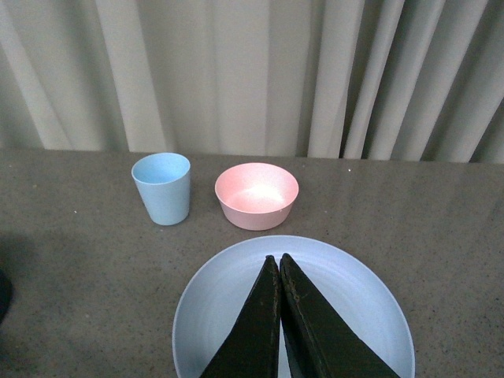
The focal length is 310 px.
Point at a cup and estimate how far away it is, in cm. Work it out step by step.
Pixel: (161, 175)
Edge pixels: (161, 153), (161, 224)
Apparent size = 224 − 153 = 71 px
Physical size ≈ 10.3 cm
Depth = focal length × physical size ÷ apparent size = 310 × 10.3 ÷ 71 = 45.0 cm
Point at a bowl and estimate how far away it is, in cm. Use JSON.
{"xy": [256, 193], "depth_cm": 50.4}
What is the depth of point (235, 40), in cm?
47.2
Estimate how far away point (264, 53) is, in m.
0.476
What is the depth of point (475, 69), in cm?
52.4
